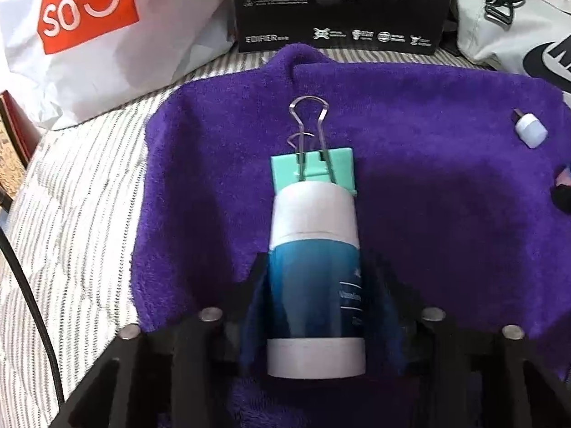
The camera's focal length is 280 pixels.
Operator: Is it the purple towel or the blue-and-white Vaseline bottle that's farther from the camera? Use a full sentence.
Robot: When the purple towel and the blue-and-white Vaseline bottle are compared by camera distance, the farther is the purple towel.
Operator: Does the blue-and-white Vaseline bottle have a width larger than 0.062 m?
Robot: Nope
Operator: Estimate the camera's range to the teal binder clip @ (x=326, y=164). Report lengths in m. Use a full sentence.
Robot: The teal binder clip @ (x=326, y=164) lies at roughly 0.14 m from the camera.
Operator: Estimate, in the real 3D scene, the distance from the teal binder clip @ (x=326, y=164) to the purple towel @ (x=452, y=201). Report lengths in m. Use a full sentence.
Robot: Between the teal binder clip @ (x=326, y=164) and the purple towel @ (x=452, y=201), the distance is 0.08 m.
